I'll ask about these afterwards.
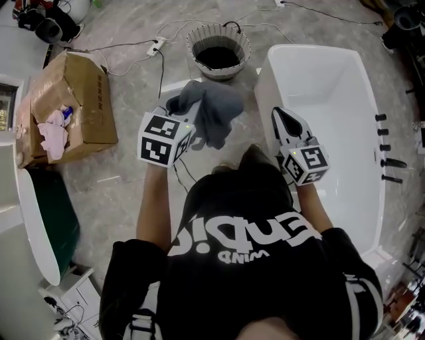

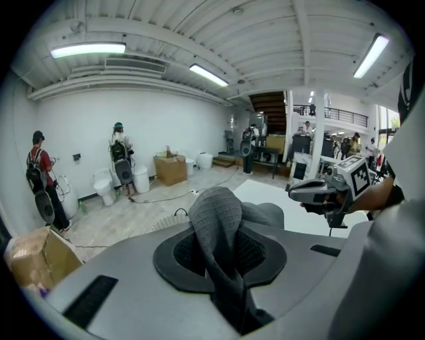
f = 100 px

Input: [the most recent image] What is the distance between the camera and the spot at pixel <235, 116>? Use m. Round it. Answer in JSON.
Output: {"value_m": 5.1}
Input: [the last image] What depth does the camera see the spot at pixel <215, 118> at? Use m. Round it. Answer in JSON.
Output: {"value_m": 4.0}
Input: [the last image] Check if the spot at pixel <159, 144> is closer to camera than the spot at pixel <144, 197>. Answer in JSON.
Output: {"value": false}
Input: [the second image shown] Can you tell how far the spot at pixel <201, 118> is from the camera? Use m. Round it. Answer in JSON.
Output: {"value_m": 3.5}
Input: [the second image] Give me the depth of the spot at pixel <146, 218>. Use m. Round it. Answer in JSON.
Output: {"value_m": 1.3}
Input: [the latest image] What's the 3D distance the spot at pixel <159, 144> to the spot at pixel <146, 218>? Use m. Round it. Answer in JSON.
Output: {"value_m": 2.0}
